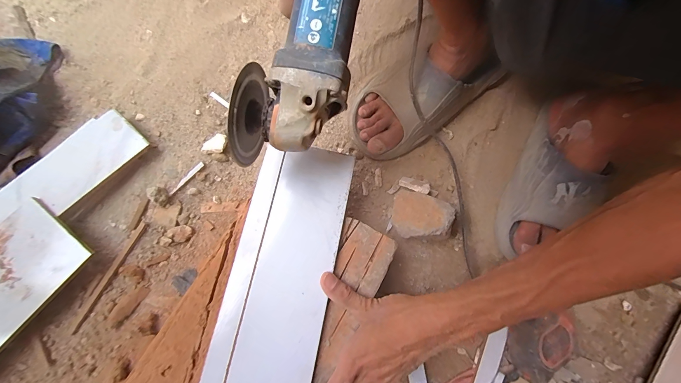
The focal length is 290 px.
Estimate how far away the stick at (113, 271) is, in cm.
40.7
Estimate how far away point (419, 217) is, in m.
0.408
